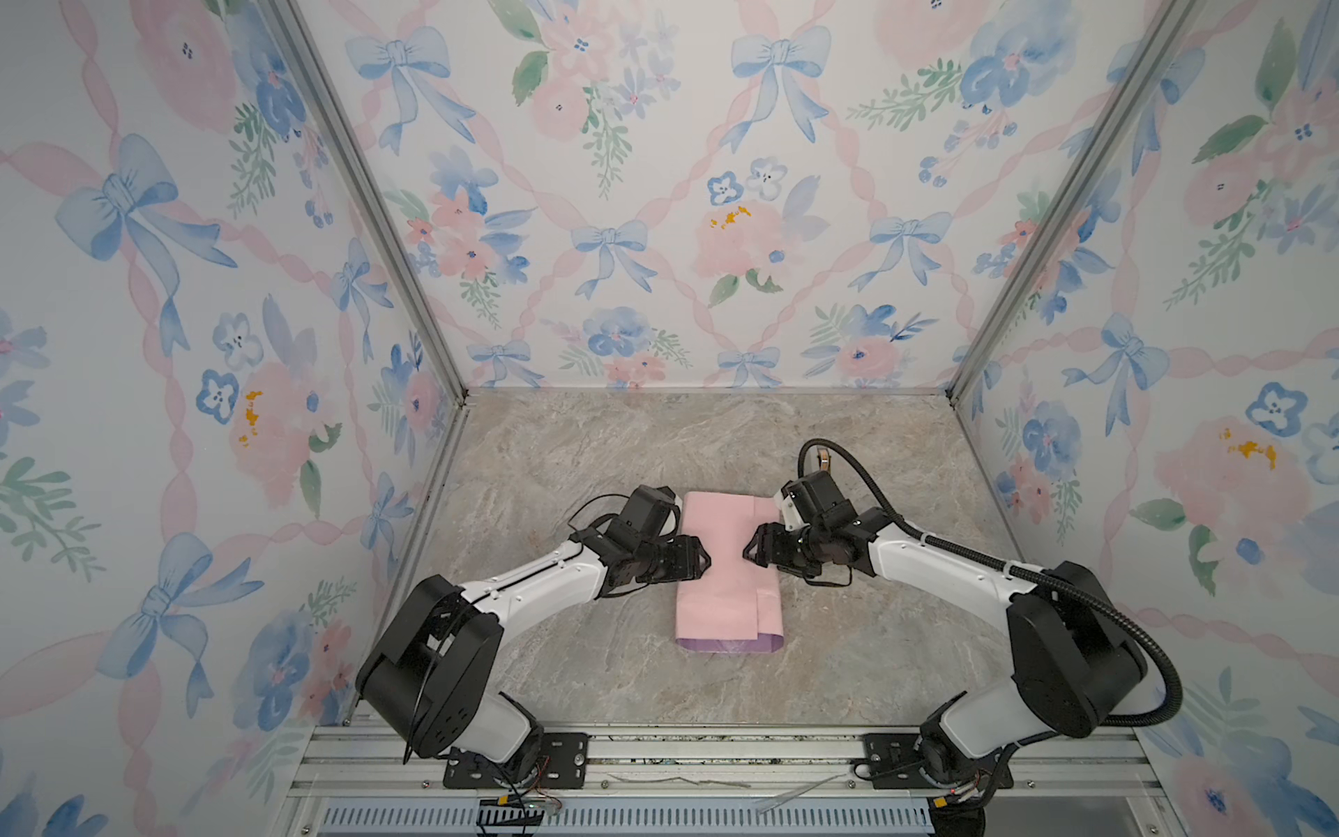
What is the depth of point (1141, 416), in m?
0.78
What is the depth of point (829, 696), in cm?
81.7
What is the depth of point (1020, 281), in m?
1.02
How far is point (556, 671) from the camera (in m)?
0.84
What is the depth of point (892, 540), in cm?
61.3
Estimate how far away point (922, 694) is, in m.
0.83
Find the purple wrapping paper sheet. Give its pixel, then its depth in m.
(736, 605), 0.837 m
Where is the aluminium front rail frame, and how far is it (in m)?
(1126, 772), 0.757 m
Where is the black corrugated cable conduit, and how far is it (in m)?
(920, 533), 0.591 m
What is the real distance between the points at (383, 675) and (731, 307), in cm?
90.9
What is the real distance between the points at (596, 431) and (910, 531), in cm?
73.5
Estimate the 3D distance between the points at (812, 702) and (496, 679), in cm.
50.1
